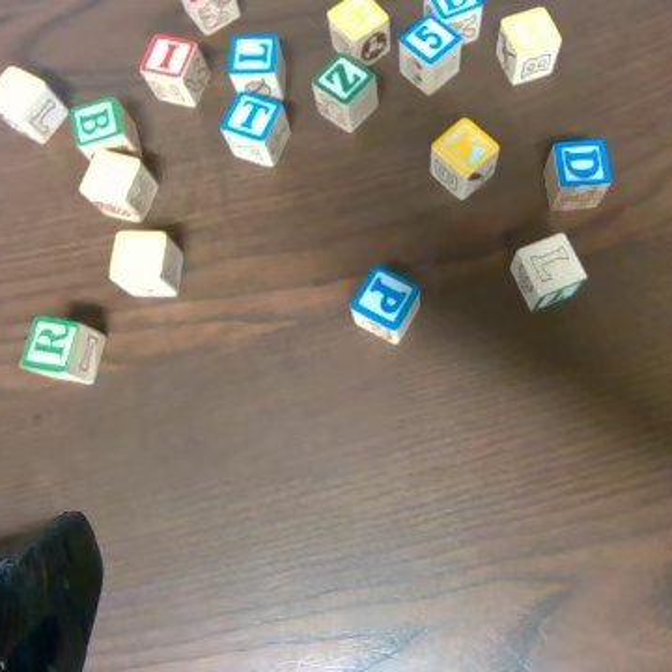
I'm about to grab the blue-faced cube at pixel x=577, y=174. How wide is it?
0.037 metres wide.

